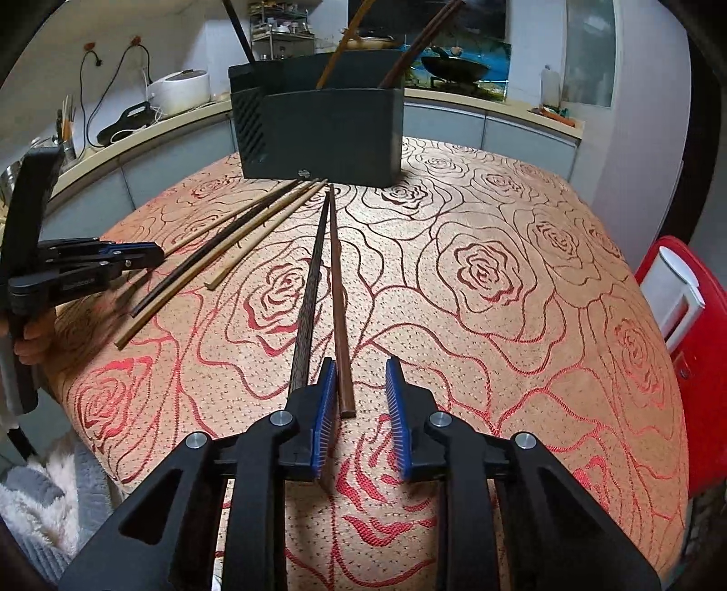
How far away from the viewer does pixel (x=570, y=155) sit (inches)? Roughly is fine. Answer: 29 inches
How far from pixel (x=197, y=385) is pixel (x=390, y=144) (inches)? Roughly is fine. Answer: 11 inches
Please tell me the depth of pixel (x=525, y=230) as seen from the camera. [inches] Roughly is fine. Answer: 9 inches
Tell me which of pixel (x=197, y=385) and pixel (x=282, y=144) sits nearer to the lens. Answer: Pixel (x=197, y=385)
Quick one: depth of pixel (x=390, y=144) (inches)? Roughly is fine. Answer: 10 inches
What's the camera depth reading for pixel (x=519, y=302) (inches)? Roughly is fine. Answer: 7 inches
From this vantage point, how far off is pixel (x=502, y=333) (inches)? Roughly is fine. Answer: 6 inches
